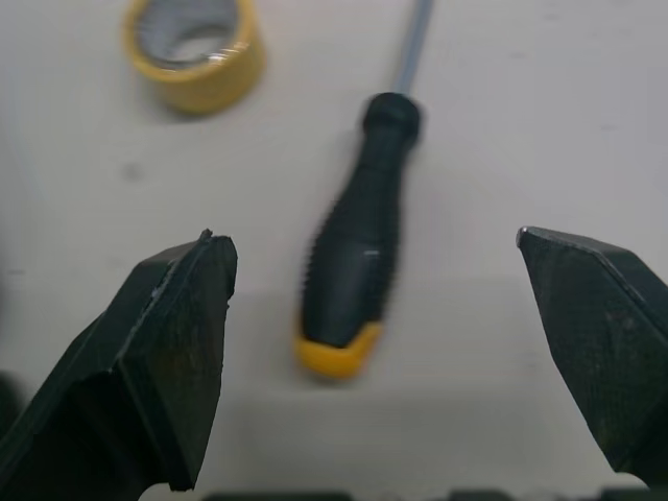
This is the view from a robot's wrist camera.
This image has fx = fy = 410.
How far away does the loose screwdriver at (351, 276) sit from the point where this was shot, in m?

0.104 m

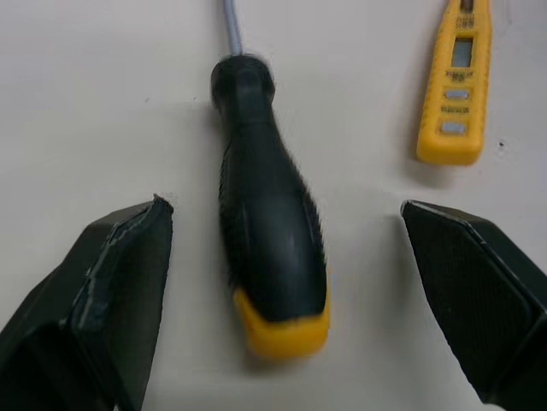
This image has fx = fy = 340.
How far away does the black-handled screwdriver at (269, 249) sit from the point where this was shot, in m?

0.075 m

